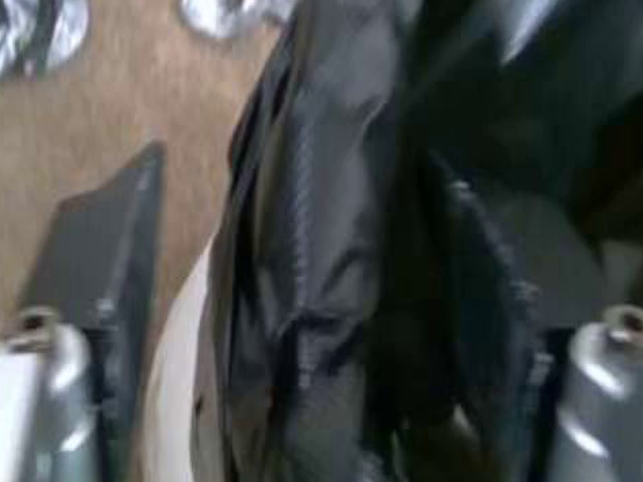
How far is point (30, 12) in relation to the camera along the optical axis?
0.349 metres

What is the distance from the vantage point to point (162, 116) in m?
0.380

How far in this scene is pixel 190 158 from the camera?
15.09 inches

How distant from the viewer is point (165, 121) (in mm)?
380

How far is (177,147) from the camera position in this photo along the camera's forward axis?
1.250 ft

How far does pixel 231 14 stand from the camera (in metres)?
0.410

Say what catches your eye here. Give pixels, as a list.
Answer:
- trash bin (178, 451)
